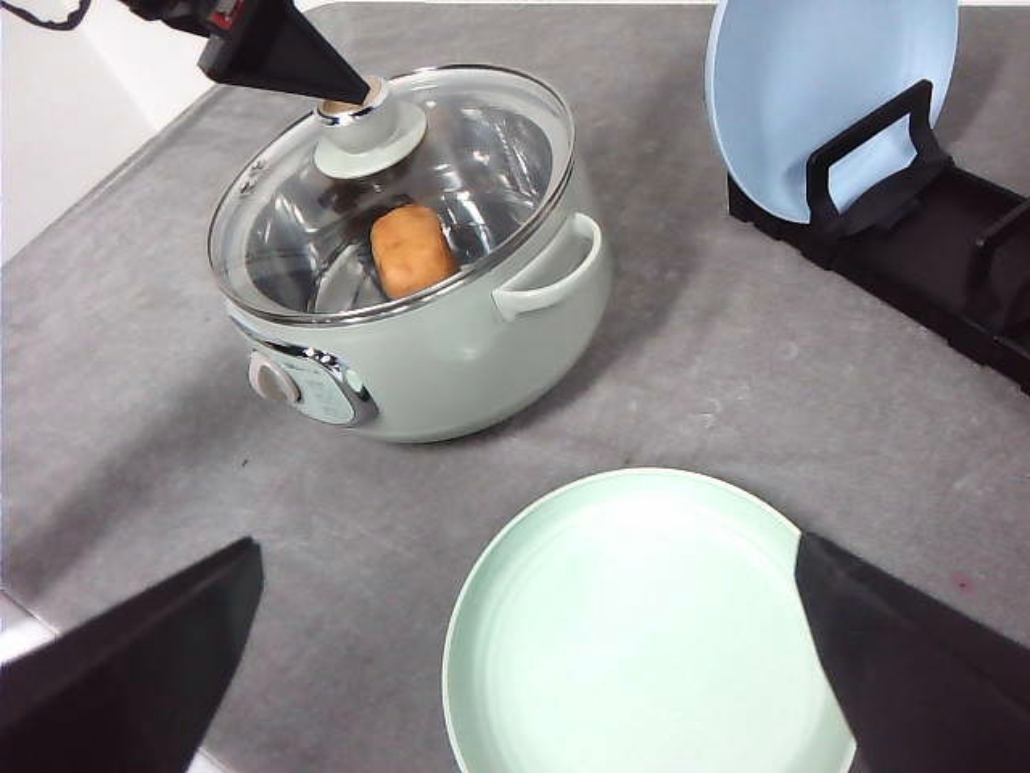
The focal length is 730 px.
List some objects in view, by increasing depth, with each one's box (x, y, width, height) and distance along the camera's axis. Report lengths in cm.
- light green plate: [443, 469, 412, 304]; 38.0 cm
- orange bread: [370, 205, 89, 93]; 47.5 cm
- black dish rack: [729, 81, 301, 312]; 48.1 cm
- light blue plate: [705, 0, 253, 222]; 48.3 cm
- glass pot lid: [209, 66, 364, 258]; 50.7 cm
- light green electric pot: [209, 66, 403, 375]; 51.5 cm

